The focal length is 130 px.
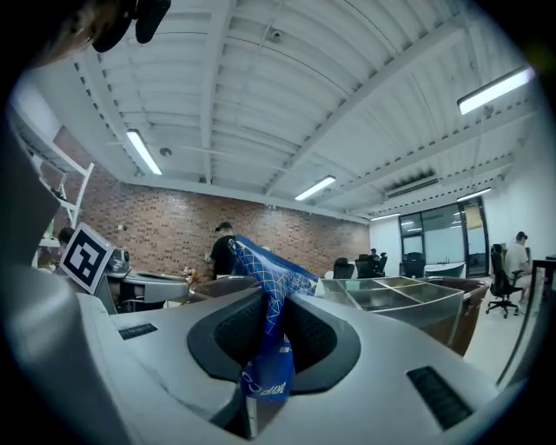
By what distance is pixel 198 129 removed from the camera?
196.9 cm

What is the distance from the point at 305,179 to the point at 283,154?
1193 millimetres

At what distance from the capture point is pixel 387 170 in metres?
2.58

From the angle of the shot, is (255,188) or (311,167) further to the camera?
(255,188)

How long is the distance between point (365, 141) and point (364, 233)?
19.774ft

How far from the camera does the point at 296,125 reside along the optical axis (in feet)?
6.48

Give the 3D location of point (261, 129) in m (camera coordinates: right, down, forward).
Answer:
(-0.207, -1.761, 2.100)

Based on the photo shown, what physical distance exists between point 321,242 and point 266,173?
349.9cm

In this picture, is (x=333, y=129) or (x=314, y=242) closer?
(x=333, y=129)

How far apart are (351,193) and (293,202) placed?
7.092 ft

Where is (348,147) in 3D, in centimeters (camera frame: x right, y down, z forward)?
(158.5, -164.4, 229.5)

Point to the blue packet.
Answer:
(269, 348)

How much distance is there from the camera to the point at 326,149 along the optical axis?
246.8 cm

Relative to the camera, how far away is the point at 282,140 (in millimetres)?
2341

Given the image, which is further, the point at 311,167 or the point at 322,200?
the point at 322,200

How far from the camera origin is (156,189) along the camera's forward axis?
3.12 m

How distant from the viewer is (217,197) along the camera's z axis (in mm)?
3856

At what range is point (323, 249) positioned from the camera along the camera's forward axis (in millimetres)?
5219
